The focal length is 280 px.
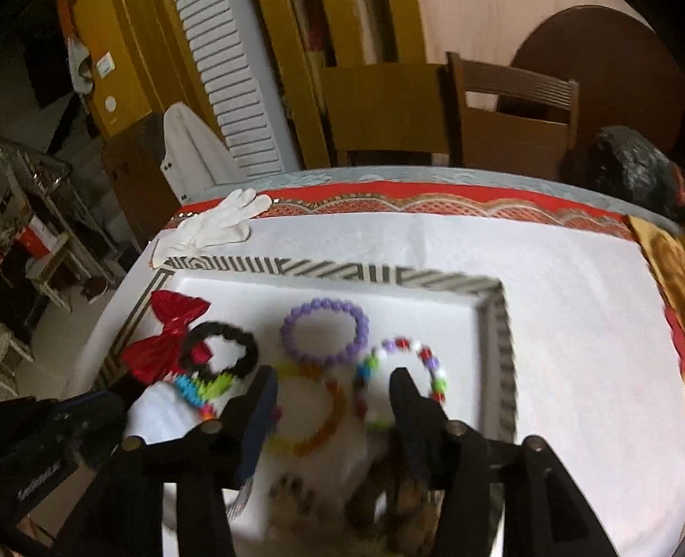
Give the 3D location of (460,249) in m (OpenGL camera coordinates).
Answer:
(0.117, 0.030, -0.263)

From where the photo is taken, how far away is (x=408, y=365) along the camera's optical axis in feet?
0.62

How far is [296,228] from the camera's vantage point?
1.064 feet

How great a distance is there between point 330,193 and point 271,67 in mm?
802

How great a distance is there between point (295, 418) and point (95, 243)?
2.36 metres

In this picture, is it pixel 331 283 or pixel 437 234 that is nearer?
pixel 331 283

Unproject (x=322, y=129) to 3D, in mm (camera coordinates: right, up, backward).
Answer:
(-60, 482, -812)

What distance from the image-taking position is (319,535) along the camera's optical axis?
99 mm

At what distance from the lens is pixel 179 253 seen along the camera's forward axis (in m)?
0.32

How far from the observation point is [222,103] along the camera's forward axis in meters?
0.75

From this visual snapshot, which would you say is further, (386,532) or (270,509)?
(270,509)

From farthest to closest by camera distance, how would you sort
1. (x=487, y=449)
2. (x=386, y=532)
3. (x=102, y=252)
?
(x=102, y=252), (x=386, y=532), (x=487, y=449)

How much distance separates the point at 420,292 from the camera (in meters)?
0.22

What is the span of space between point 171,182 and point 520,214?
933 mm

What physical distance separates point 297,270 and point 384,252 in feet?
0.30

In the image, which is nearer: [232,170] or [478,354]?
[478,354]

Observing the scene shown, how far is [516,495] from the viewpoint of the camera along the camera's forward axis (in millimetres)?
50

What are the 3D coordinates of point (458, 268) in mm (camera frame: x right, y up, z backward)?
(108, 11, -248)

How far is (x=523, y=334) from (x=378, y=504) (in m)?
0.17

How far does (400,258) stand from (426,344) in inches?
3.80

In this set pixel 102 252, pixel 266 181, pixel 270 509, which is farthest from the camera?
pixel 102 252

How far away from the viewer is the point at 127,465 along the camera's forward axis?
0.162 ft

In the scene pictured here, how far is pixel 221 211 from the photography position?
36.7 centimetres
